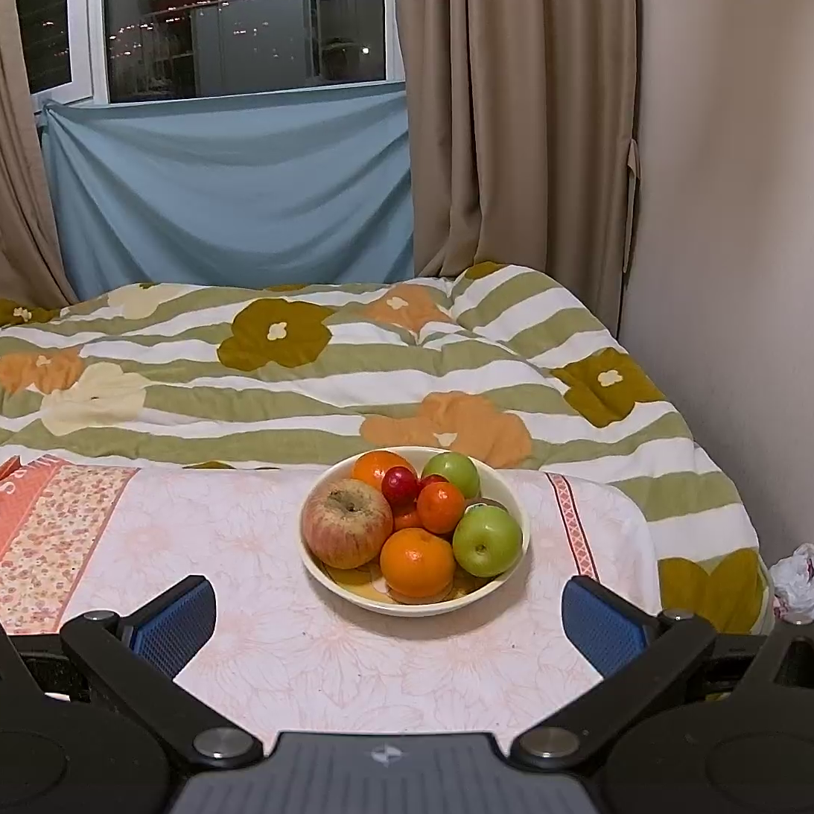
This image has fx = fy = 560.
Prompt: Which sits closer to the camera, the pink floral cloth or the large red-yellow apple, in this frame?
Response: The large red-yellow apple

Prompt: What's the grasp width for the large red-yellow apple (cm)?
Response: Approximately 7.4cm

